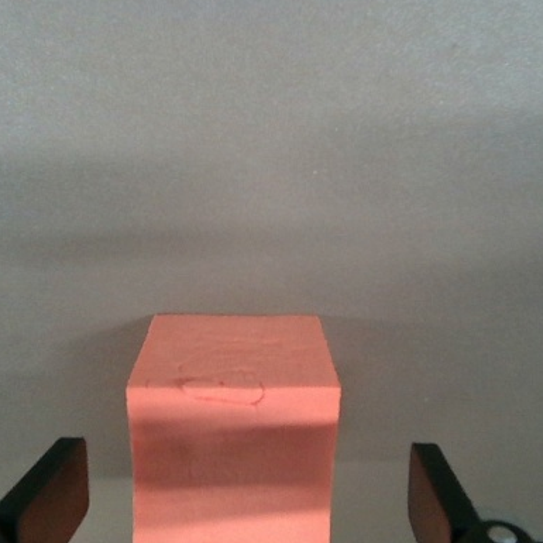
Determine the left-right offset of the orange block at pixel (x=230, y=394) from the fingertips. Give it in meters. Reply in plain English.
Answer: Measured sideways from the fingers, the position of the orange block at pixel (x=230, y=394) is 0.004 metres left.
up/down in my cam frame to face the orange block at pixel (x=230, y=394)
Reply in plain English.
Answer: To point straight at the orange block at pixel (x=230, y=394), the robot's hand shifts in its camera picture up.
